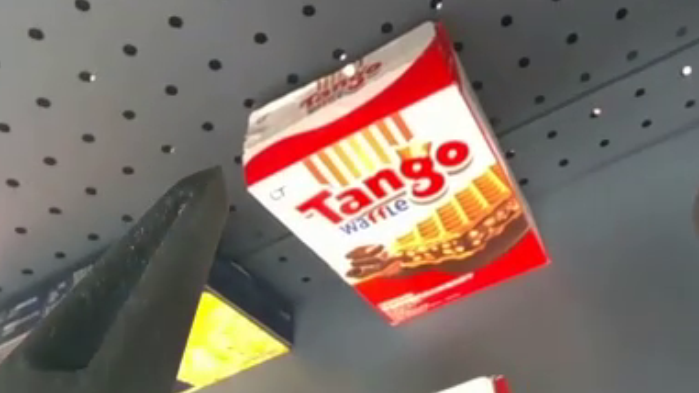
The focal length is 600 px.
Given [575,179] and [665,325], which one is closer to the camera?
[665,325]

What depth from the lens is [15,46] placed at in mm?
270

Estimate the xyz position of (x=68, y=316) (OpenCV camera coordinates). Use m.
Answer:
(-0.040, 0.017, 0.089)

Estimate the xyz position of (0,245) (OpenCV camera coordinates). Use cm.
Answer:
(-18.9, 2.7, 34.7)

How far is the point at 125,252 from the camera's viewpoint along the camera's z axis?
0.101m

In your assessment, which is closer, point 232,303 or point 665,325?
point 665,325

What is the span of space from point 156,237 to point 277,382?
10.97 inches

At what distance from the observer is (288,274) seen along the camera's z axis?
387mm

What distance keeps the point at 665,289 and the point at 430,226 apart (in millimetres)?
118

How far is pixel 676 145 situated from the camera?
12.67 inches

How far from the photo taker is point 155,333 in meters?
0.097

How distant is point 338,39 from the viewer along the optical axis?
0.916 feet

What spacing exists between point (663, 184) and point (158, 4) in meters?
0.264

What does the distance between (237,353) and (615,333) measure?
218 mm

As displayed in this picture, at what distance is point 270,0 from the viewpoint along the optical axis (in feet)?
0.865

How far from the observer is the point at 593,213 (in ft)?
1.059

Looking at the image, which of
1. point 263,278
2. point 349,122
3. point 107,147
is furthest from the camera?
point 263,278

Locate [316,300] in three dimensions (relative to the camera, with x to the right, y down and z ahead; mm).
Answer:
(-20, 67, 390)

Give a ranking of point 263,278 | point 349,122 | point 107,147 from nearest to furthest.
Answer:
1. point 349,122
2. point 107,147
3. point 263,278

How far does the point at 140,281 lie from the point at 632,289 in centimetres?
25.7

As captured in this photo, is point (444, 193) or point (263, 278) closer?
point (444, 193)

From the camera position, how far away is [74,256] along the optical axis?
0.357 metres

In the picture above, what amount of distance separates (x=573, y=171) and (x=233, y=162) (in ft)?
0.626
